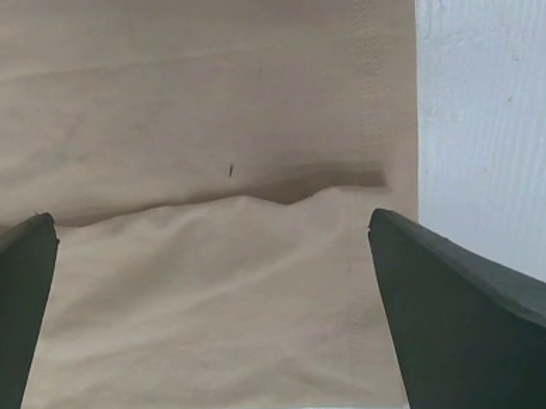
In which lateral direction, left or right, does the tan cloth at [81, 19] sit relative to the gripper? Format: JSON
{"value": "left"}
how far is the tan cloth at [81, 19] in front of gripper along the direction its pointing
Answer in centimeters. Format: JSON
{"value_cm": 10.9}
